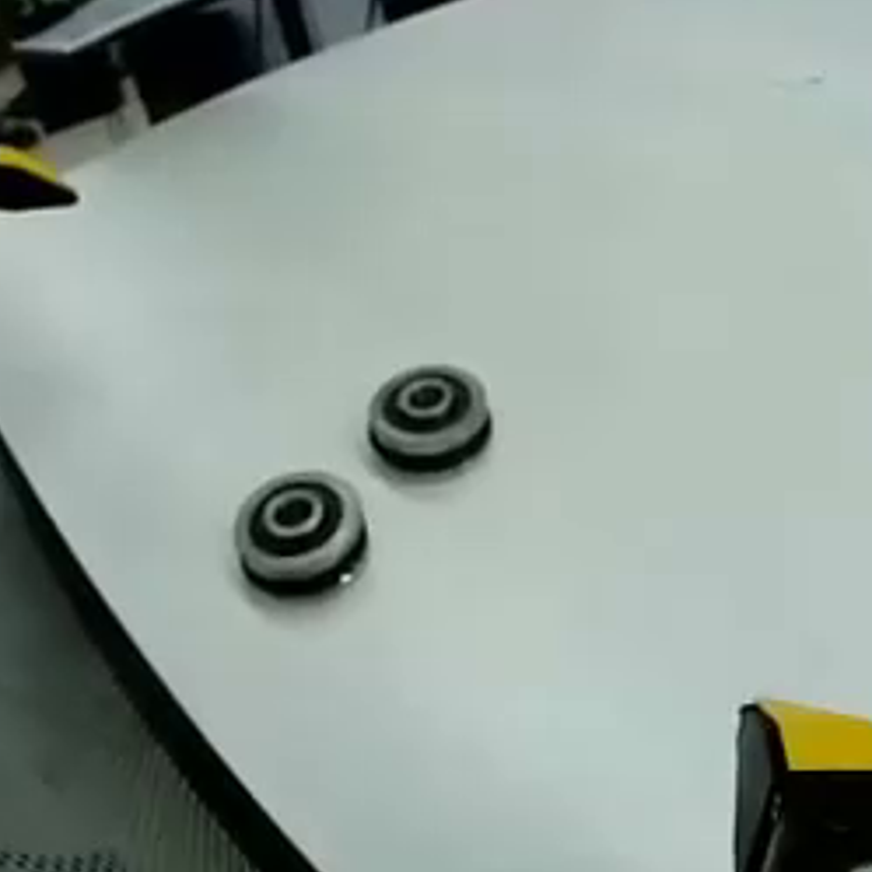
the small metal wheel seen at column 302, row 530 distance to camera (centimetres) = 22
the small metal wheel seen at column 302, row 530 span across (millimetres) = 41
